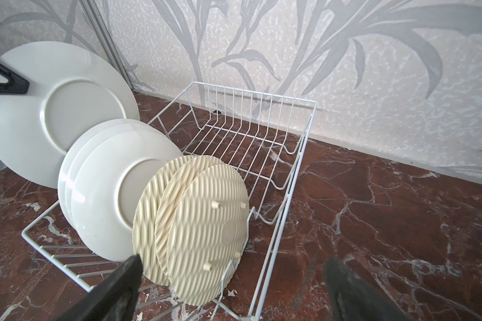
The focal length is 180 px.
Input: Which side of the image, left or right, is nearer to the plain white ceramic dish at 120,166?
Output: Left.
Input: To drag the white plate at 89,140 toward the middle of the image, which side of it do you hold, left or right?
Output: Right.
